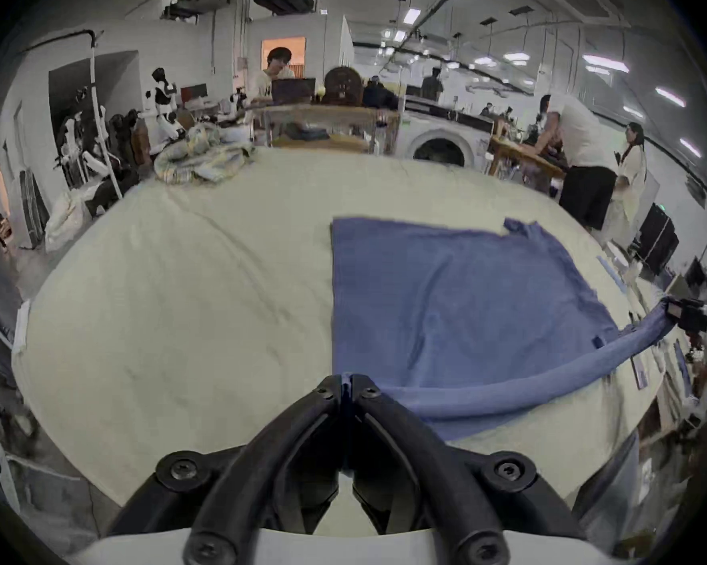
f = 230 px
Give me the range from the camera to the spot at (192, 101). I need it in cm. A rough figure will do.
247

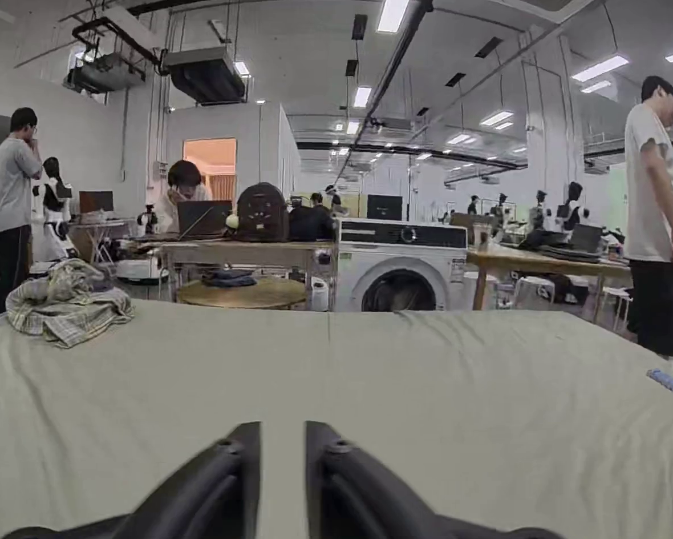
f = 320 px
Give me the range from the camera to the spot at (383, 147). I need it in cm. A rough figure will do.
788

